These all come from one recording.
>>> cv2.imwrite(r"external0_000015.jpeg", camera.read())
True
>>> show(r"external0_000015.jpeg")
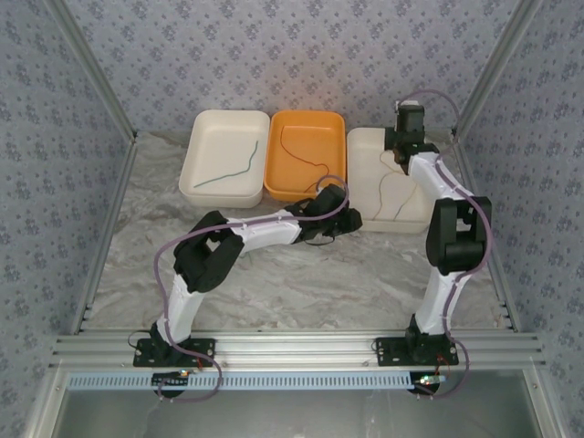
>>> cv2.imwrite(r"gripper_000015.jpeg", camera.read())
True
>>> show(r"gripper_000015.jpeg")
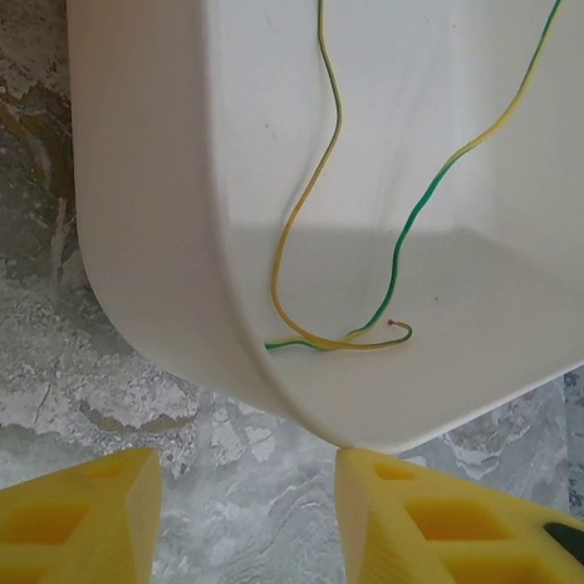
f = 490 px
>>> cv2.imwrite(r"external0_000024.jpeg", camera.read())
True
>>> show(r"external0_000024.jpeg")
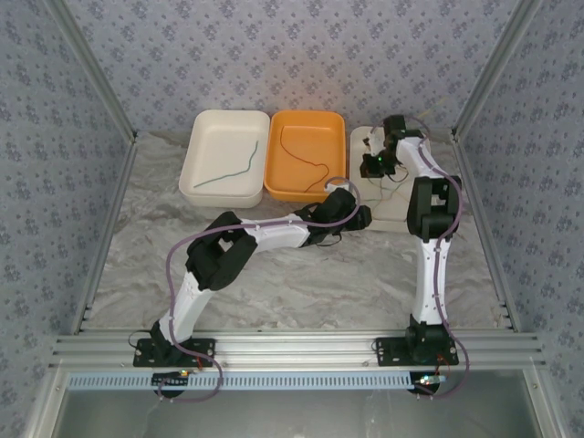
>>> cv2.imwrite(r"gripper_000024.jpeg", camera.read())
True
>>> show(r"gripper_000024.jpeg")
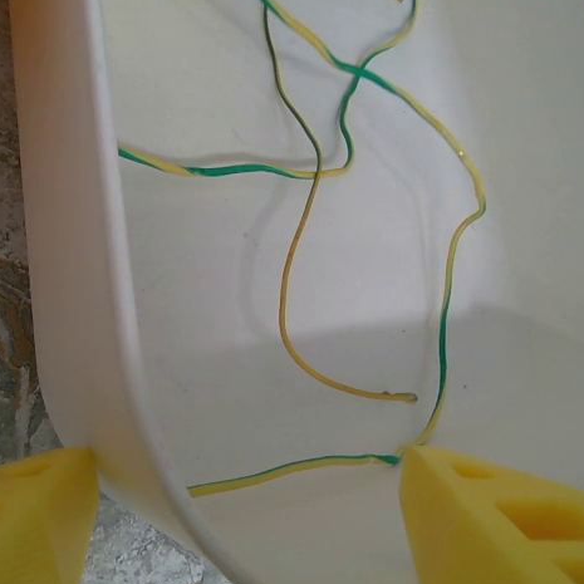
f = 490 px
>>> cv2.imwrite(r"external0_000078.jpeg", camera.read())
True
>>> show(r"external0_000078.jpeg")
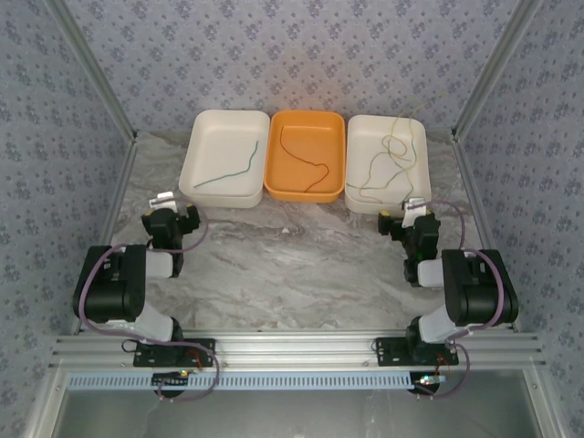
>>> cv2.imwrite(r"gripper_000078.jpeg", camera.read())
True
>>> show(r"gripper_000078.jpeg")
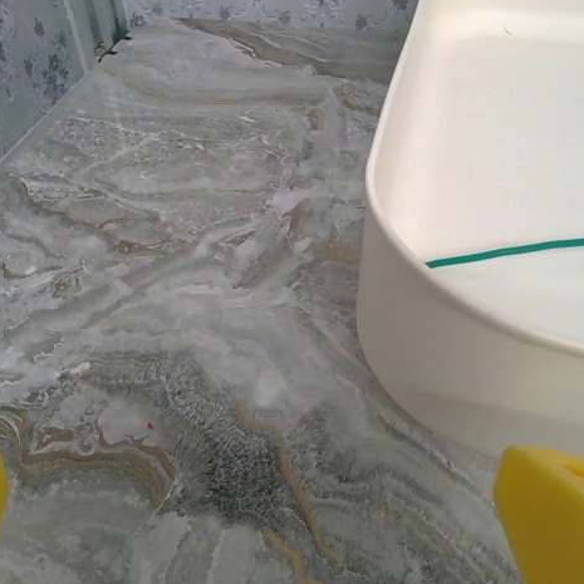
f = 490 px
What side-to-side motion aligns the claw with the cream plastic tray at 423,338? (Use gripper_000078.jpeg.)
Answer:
Close to 4.5 cm to the right.
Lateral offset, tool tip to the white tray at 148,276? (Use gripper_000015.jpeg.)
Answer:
2.0 cm to the left or so.
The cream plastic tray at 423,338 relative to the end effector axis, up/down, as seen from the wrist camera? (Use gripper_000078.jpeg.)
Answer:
Around 0.6 cm up, I think.
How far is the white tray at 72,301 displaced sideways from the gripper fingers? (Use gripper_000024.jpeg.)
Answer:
Best guess: 3.2 cm to the left.
